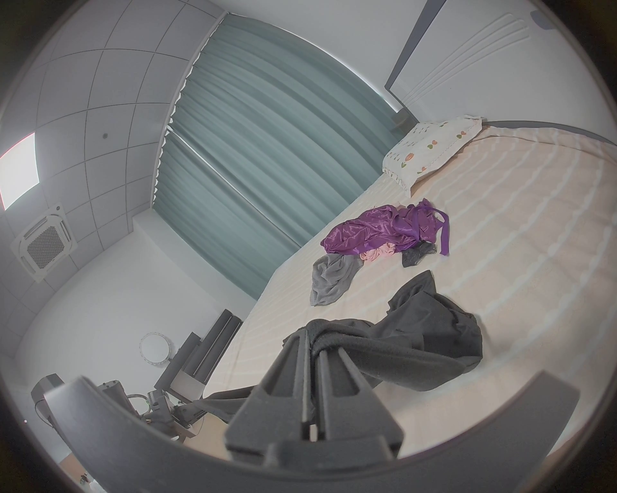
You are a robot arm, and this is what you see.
<question>The spot at pixel (414, 127) is it farther from camera than the spot at pixel (327, 187)? Reply YES or NO.</question>
<answer>NO</answer>
<question>How far would I have to move to get from the spot at pixel (239, 137) to the spot at pixel (414, 127) in a straight line? Reply in plain English.</question>
<answer>The spot at pixel (239, 137) and the spot at pixel (414, 127) are 162 centimeters apart.</answer>
<question>Which is farther out, the spot at pixel (219, 255) or the spot at pixel (239, 137)? Reply in plain English.</question>
<answer>Between the spot at pixel (239, 137) and the spot at pixel (219, 255), the one that lies farther from the camera is the spot at pixel (219, 255).</answer>
<question>When you look at this photo, can you tell me which of the two, the spot at pixel (301, 152) or the spot at pixel (394, 244), is positioned farther away from the camera that took it? Reply in plain English.</question>
<answer>Depth comparison of the spot at pixel (301, 152) and the spot at pixel (394, 244): the farther is the spot at pixel (301, 152).</answer>
